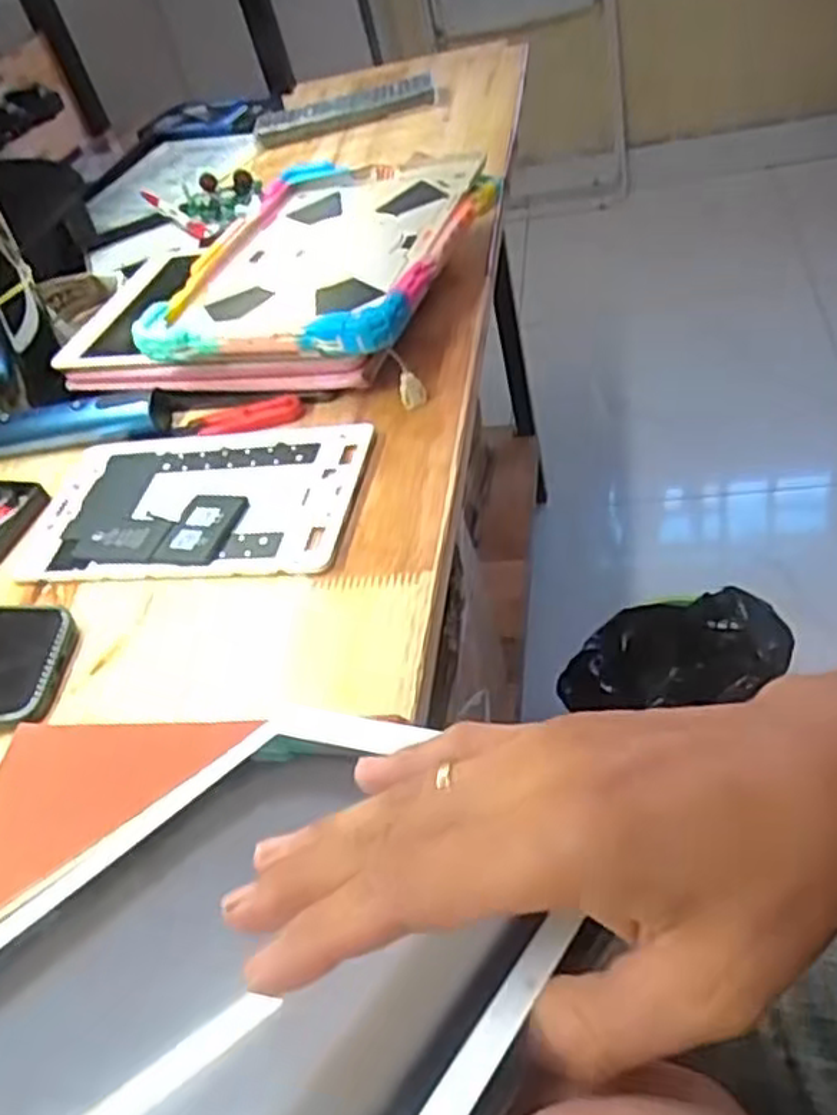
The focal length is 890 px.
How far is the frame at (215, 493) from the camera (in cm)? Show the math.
Opposite edges: (14, 577), (372, 428)
Actual size ≈ 23.8 cm
Size in pixels = √((372 - 14)² + (577 - 428)²) = 388 px
Depth = focal length × actual size / size in pixels = 890 × 23.8 / 388 = 54.6 cm
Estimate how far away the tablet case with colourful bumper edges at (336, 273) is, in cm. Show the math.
Opposite edges: (134, 346), (497, 181)
Actual size ≈ 28.4 cm
Size in pixels = √((497 - 134)² + (346 - 181)²) = 399 px
Depth = focal length × actual size / size in pixels = 890 × 28.4 / 399 = 63.3 cm
